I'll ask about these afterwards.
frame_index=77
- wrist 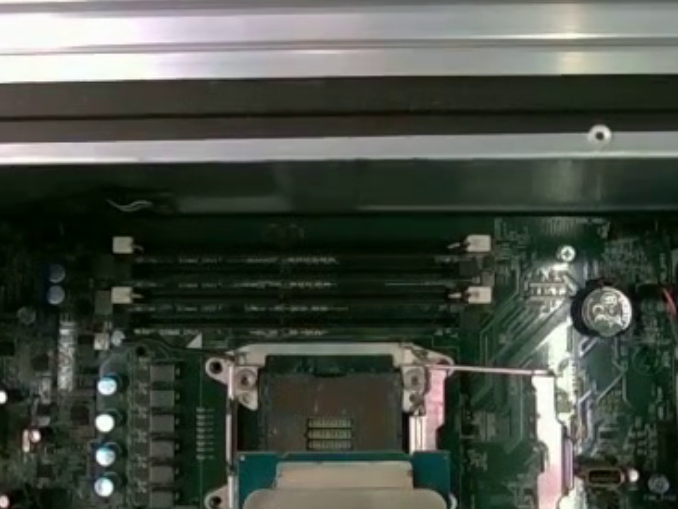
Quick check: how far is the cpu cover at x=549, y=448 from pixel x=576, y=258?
It comes to 8.0cm.
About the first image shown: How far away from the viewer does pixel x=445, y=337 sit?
Roughly 30.8cm from the viewpoint.
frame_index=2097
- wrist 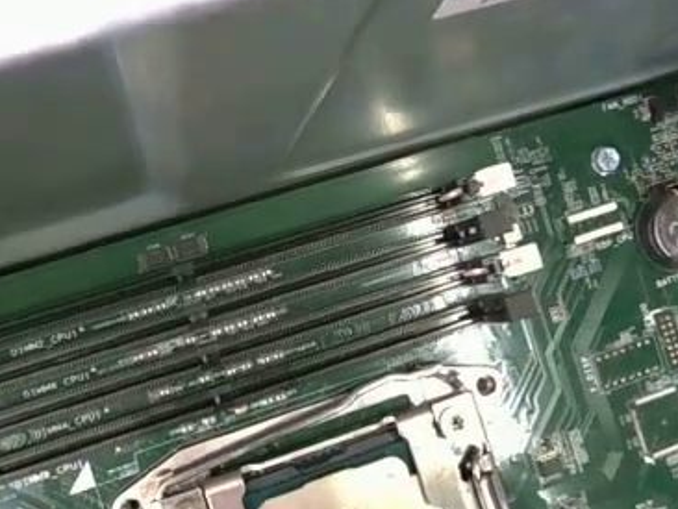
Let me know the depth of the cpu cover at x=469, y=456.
The camera is 18.4cm from the cpu cover at x=469, y=456.
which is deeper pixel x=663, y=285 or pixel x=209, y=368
Pixel x=663, y=285, I'd say.
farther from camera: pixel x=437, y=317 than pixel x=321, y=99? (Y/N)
Y.
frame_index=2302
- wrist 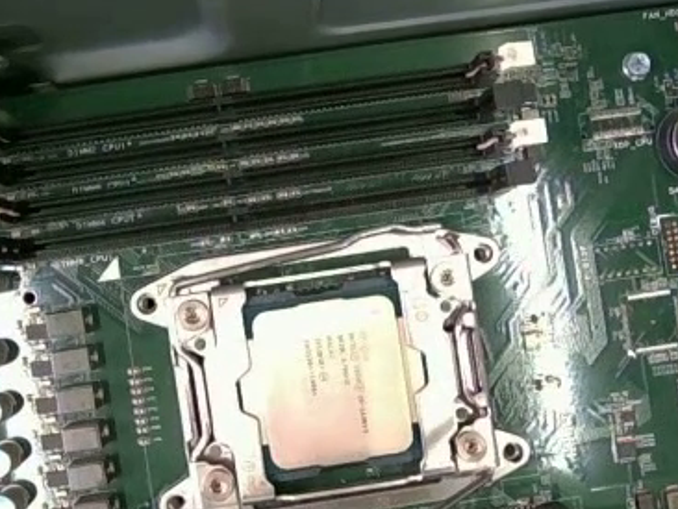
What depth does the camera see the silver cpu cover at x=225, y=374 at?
Close to 19.4cm.
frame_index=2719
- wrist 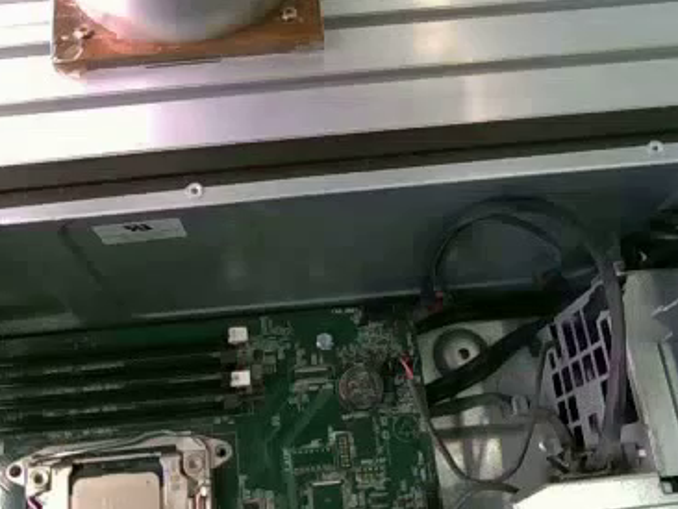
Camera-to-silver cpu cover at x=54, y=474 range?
Somewhere near 31.7cm.
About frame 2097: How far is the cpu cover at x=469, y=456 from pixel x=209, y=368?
Roughly 6.8cm.
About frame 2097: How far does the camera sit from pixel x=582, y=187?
It's about 20.4cm away.
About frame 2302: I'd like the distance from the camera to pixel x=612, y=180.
21.3cm or so.
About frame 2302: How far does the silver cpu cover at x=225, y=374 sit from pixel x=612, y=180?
roughly 12.1cm
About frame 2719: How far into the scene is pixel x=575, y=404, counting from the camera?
31.1cm from the camera.
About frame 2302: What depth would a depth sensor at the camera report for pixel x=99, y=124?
19.9cm or so.
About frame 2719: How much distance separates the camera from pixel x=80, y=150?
Roughly 23.0cm from the viewpoint.
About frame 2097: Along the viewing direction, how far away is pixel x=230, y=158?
Close to 14.0cm.
